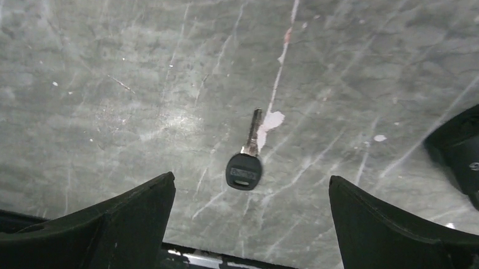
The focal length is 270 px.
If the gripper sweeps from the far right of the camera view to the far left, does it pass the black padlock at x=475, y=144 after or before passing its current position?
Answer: before
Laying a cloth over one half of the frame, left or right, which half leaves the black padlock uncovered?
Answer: left
